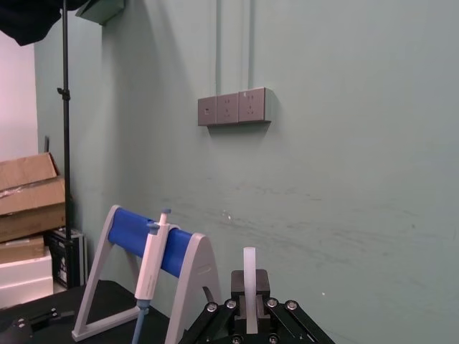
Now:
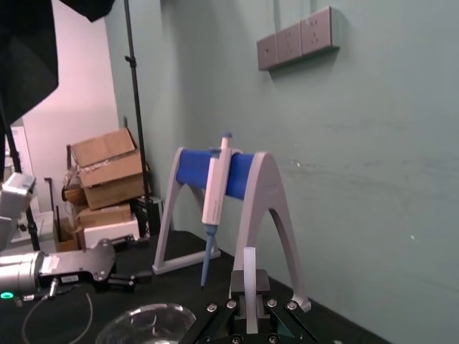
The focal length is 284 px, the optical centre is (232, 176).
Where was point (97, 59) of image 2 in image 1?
[19, 70]
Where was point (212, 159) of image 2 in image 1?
[150, 235]
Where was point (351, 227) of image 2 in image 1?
[273, 281]
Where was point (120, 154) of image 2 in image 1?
[37, 181]
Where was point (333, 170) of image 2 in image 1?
[260, 227]
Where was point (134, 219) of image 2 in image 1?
[47, 255]
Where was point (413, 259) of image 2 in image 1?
[323, 314]
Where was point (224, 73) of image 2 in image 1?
[164, 119]
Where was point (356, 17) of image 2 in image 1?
[285, 100]
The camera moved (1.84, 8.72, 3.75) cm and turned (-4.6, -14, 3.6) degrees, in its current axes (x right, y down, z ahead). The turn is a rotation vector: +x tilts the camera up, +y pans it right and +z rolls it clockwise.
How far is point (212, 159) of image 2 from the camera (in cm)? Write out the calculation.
Same point in image 1: (150, 235)
Lens distortion: small
Corrected for the turn = (150, 235) rotated by (4.6, 14, -3.6) degrees = (225, 212)
Parallax in y = 212 - 159 = 53 px
Pixels from centre = 212 - 176 = 36 px
Depth = (focal length * move down - pixels from centre * move ahead) / parallax = (284 * 8.72 - 36 * 3.75) / 53 = (2476.48 - 135) / 53 = 2341.48 / 53 = 44.2 cm
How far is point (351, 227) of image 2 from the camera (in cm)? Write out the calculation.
Same point in image 1: (273, 281)
Lens distortion: small
Corrected for the turn = (273, 281) rotated by (4.6, 14, -3.6) degrees = (352, 257)
Parallax in y = 257 - 227 = 30 px
Pixels from centre = 257 - 176 = 81 px
Depth = (focal length * move down - pixels from centre * move ahead) / parallax = (284 * 8.72 - 81 * 3.75) / 30 = (2476.48 - 303.75) / 30 = 2172.73 / 30 = 72.4 cm
